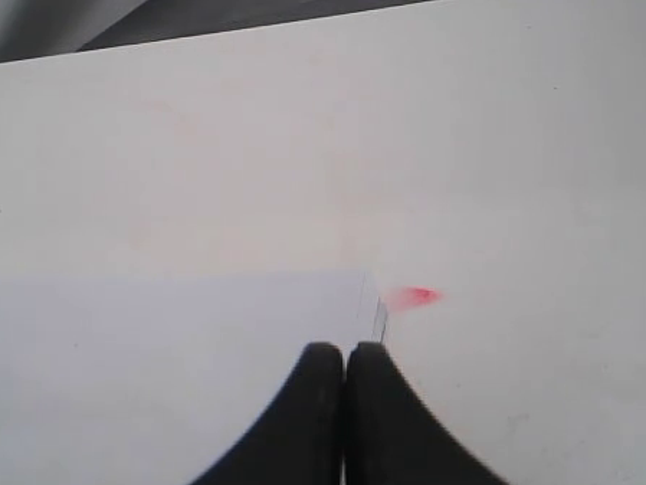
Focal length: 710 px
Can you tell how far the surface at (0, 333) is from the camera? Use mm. 511 millimeters.
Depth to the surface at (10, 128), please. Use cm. That's 70 centimeters.
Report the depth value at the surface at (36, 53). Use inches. The surface at (36, 53) sits about 44 inches away.
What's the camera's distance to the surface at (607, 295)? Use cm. That's 38 centimeters.
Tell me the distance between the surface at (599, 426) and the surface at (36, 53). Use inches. ~41 inches
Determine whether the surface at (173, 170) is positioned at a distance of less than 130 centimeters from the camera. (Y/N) Y
